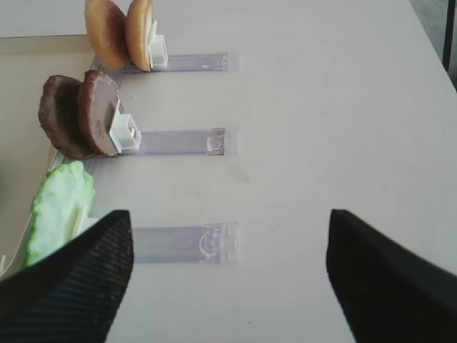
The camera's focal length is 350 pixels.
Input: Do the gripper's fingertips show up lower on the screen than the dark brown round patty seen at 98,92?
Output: Yes.
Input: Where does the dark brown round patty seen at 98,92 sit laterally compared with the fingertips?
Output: Left: 13.0 cm.
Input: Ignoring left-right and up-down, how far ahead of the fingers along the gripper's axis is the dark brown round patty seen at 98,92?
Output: 24.7 cm.
